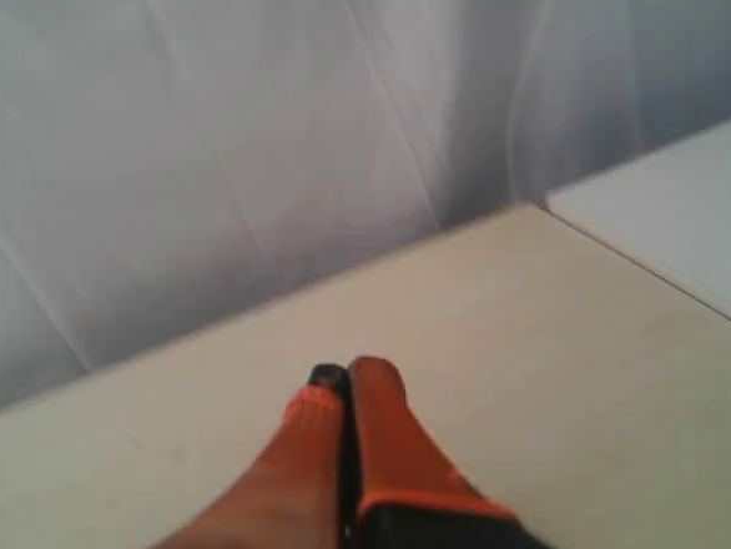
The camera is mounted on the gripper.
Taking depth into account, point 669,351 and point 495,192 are thirty-four centimetres apart.
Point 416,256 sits seventy-one centimetres from the camera.
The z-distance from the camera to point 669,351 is forty-nine centimetres.
